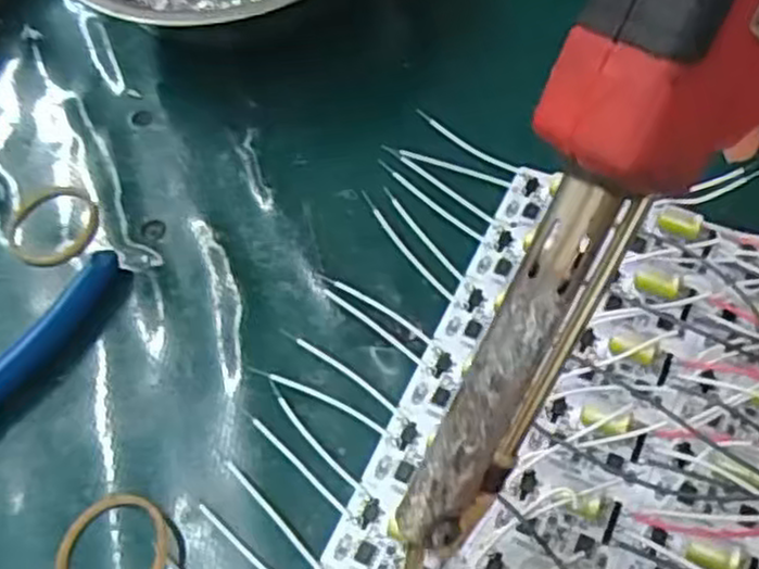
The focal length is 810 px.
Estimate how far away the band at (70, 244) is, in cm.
27.2
